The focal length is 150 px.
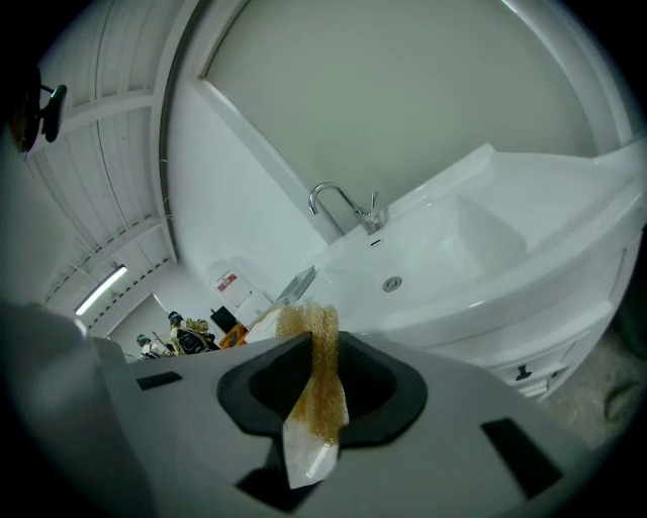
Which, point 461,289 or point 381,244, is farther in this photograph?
point 381,244

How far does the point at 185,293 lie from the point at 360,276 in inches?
175.84

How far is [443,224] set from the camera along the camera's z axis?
1.288ft

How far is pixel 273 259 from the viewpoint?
1.058 m

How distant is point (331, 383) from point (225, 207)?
127.6 centimetres

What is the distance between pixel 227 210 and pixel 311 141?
792mm

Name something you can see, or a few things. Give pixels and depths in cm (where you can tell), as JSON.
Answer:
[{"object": "pan", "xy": [299, 283]}, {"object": "sponge", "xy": [319, 382], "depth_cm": 10.2}]

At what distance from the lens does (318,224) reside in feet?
2.602

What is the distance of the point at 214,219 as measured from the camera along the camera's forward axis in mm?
1180

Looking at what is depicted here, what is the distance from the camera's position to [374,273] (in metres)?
0.584

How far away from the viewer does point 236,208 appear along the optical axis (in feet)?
3.171

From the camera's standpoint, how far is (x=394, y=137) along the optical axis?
50.9cm

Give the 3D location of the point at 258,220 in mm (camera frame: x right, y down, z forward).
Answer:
(-419, -236, 915)

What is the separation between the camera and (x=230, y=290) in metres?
1.301

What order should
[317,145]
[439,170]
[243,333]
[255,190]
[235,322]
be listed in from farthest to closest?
[235,322], [243,333], [255,190], [317,145], [439,170]

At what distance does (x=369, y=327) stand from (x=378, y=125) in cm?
74.4

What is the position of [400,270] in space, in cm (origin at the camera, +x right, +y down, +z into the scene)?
(26.6, 4.7, 49.7)

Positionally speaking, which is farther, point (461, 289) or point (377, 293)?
point (377, 293)
